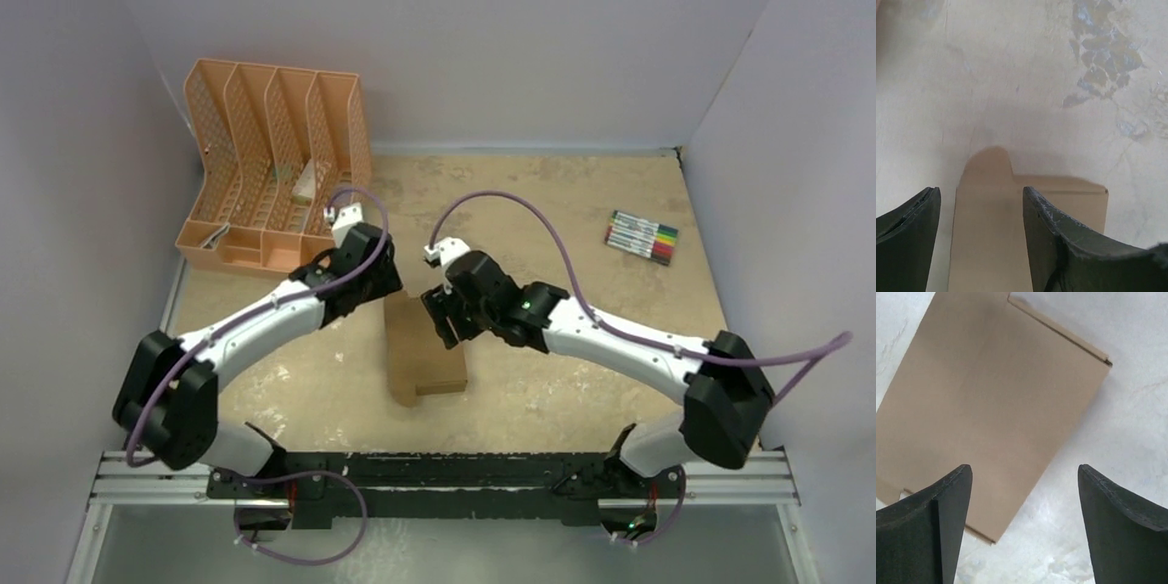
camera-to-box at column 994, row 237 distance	0.203 m
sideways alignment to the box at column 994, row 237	0.008 m to the right
